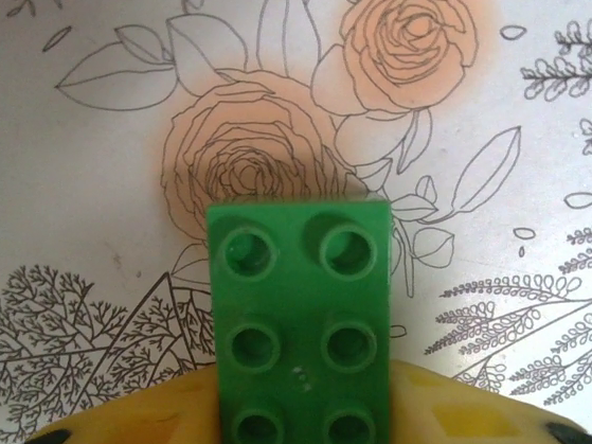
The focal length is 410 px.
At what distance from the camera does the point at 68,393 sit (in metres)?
0.098

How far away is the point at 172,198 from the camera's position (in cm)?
9.0

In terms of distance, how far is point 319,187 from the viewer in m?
0.088

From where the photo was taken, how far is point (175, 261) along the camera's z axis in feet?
0.301

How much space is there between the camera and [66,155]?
3.53 inches

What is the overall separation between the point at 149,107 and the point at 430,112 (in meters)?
0.058

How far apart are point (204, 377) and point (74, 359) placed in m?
0.037

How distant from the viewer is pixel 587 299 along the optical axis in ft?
0.288

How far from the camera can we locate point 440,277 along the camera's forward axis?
0.089 m

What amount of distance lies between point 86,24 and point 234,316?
2.64 inches

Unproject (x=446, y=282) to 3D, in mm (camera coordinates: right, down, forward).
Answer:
(33, 13, 89)

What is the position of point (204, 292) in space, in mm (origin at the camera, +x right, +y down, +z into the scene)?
(-20, 16, 92)

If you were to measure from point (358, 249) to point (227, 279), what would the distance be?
2.3 cm

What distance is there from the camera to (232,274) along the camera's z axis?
0.225ft

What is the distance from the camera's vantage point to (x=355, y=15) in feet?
0.270

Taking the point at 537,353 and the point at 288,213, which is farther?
the point at 537,353

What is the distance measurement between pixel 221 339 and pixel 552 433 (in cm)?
5.4

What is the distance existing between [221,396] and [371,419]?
0.027m

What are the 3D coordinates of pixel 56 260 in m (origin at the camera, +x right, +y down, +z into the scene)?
(-0.054, 0.009, 0.093)

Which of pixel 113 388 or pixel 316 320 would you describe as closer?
pixel 316 320

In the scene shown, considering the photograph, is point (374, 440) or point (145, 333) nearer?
point (374, 440)
